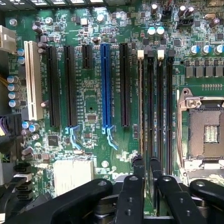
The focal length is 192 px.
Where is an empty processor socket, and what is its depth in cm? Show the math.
Pixel: (212, 131)
Edges: (210, 159), (213, 108)
Size in pixels = sqrt((213 - 210)^2 + (159 - 108)^2) = 51 px
Real size ≈ 5.8 cm
Depth = focal length * real size / size in pixels = 192 * 5.8 / 51 = 21.8 cm
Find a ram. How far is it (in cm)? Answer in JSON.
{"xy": [142, 112], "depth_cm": 21.5}
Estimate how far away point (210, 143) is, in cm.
21.4
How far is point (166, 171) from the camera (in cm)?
21.8
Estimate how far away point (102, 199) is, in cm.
9.6
